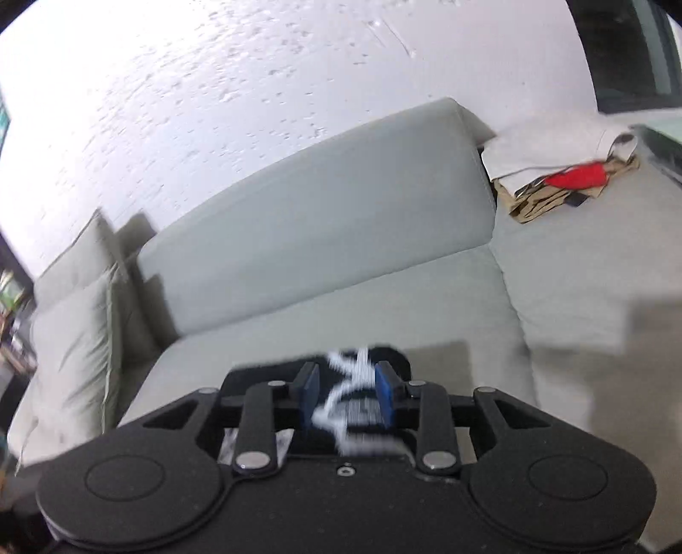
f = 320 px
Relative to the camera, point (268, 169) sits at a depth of 21.7 inches.
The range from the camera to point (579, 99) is 16.7 inches.
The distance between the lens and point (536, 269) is 12.6 inches.
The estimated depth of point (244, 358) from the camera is 20.2 inches.
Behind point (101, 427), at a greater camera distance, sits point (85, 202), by 8.4 inches.
